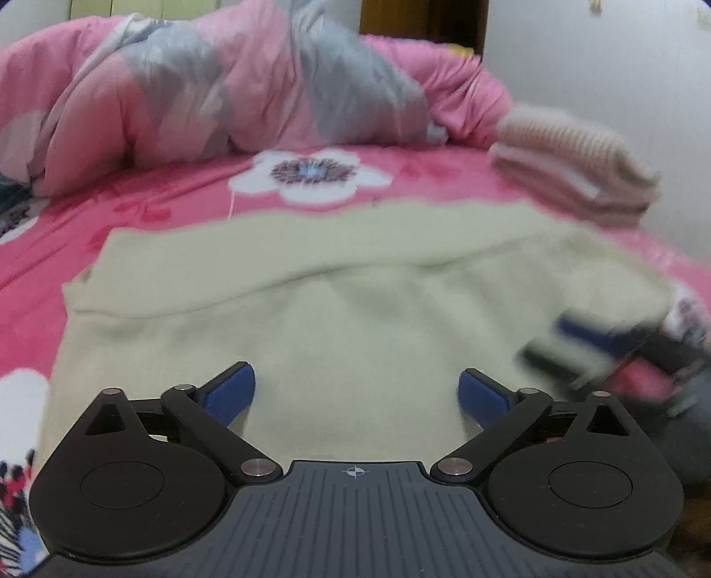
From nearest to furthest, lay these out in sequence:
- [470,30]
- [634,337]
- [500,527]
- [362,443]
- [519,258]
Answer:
[500,527]
[362,443]
[634,337]
[519,258]
[470,30]

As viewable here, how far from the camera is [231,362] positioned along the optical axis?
0.491 ft

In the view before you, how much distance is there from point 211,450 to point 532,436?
0.264 ft

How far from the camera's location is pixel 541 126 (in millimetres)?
460

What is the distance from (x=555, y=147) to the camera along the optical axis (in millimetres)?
443

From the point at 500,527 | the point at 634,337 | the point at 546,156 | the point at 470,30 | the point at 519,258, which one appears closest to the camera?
the point at 500,527

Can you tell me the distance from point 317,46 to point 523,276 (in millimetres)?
552

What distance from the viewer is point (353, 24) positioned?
5.592 ft

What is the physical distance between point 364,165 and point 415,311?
1.328ft

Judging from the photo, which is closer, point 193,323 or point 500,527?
point 500,527

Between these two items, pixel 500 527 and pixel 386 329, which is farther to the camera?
pixel 386 329

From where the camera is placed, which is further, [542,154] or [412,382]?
[542,154]

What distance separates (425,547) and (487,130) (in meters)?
0.858

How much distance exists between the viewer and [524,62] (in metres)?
1.305

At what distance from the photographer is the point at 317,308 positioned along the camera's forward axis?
0.175m

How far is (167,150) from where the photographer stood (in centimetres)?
42.7

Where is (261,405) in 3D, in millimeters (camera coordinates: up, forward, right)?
(-48, 135, -41)

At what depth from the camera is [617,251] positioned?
26.6 centimetres

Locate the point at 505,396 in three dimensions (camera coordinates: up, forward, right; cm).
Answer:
(-3.5, 10.3, 5.1)

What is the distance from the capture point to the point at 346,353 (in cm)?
16.0

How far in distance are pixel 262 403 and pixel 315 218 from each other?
0.467ft

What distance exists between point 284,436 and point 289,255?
0.350 feet

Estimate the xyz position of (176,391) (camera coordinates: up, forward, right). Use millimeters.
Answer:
(-30, 88, -54)
